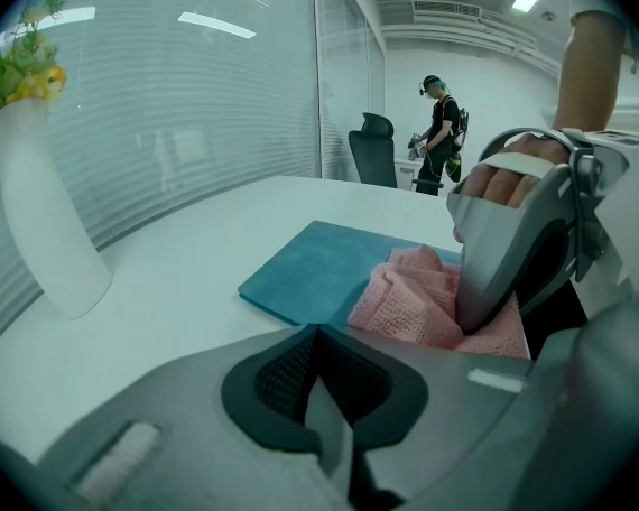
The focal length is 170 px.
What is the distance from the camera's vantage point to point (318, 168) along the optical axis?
890 millimetres

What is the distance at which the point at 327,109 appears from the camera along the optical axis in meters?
0.757

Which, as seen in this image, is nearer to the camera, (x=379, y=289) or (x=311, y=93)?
(x=379, y=289)

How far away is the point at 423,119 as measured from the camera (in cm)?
187.2

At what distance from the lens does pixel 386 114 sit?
205.1 centimetres

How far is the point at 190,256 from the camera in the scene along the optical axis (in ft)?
0.652

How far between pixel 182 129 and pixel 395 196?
1.856 feet

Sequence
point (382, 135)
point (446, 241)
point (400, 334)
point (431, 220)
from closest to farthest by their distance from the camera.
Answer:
point (400, 334) < point (446, 241) < point (431, 220) < point (382, 135)

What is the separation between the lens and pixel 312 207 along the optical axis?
12.96 inches

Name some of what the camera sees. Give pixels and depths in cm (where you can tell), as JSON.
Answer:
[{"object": "cloth", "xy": [418, 296], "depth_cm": 10.0}, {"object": "notebook", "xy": [318, 266], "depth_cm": 17.5}, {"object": "person", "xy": [441, 129]}]

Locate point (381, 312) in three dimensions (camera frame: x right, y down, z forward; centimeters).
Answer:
(3.9, 3.6, 10.1)

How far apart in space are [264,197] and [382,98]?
8.947 feet

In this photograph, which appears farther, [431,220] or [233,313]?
[431,220]

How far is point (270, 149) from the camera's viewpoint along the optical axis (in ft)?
1.829

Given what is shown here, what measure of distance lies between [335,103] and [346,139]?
0.284 m

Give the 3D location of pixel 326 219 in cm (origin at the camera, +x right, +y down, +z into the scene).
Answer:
(1.3, -6.3, 28.5)

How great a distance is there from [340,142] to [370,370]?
1.233 metres

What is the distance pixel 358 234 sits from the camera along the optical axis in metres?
0.225
